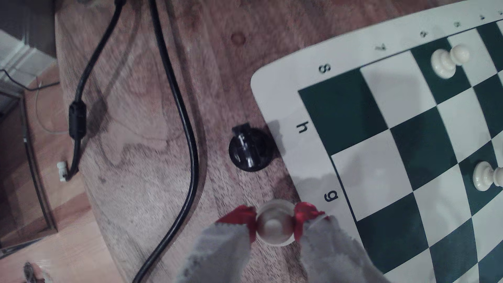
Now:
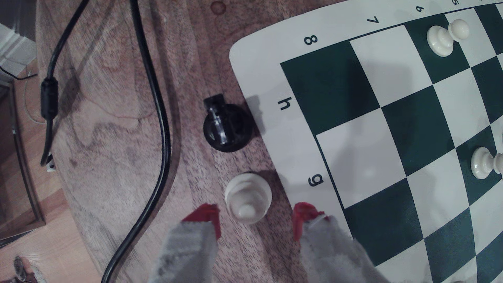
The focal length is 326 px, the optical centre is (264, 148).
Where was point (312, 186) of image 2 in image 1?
[328, 201]
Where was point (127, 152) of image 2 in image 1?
[156, 171]
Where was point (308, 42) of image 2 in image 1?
[322, 70]
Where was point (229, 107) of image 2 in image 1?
[253, 133]
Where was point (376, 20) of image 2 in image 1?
[384, 48]
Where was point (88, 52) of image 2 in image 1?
[114, 77]
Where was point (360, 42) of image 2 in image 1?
[369, 69]
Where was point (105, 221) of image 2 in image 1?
[134, 234]
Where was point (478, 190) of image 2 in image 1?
[480, 202]
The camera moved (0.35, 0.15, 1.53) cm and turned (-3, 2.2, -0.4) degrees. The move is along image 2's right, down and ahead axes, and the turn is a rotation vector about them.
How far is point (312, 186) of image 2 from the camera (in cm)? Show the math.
Match in image 1: (328, 201)
Lens distortion: small
Corrected for the turn = (328, 201) rotated by (3, -2.2, 0.4) degrees = (314, 184)
Disparity in x = 314 - 312 = 2 px, too small to triangulate
Depth ≈ 14.8 cm
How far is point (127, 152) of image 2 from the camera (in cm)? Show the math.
Match in image 1: (156, 171)
Lens distortion: too large to triangulate
Depth ≈ 14.6 cm
